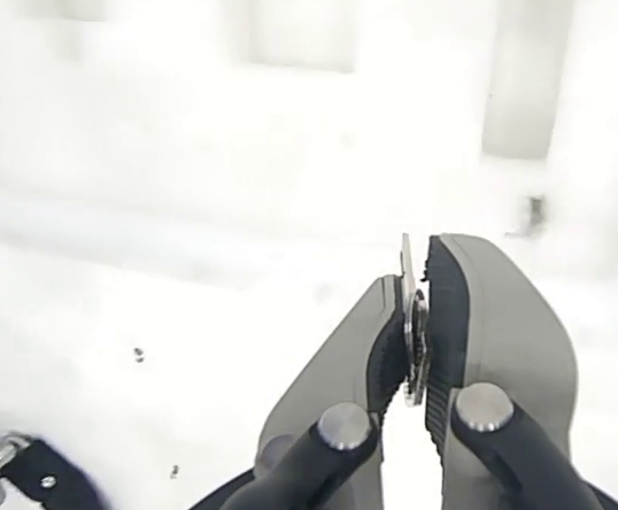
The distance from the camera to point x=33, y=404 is 37.7 centimeters.
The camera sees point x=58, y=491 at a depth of 37.7 centimeters.
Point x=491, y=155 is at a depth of 18.9 centimeters.
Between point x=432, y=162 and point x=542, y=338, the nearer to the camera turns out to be point x=542, y=338.
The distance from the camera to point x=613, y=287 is 18.2 centimeters.
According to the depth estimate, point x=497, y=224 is 19.6 centimeters from the camera.
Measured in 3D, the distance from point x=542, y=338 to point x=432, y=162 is 11.7 centimeters.
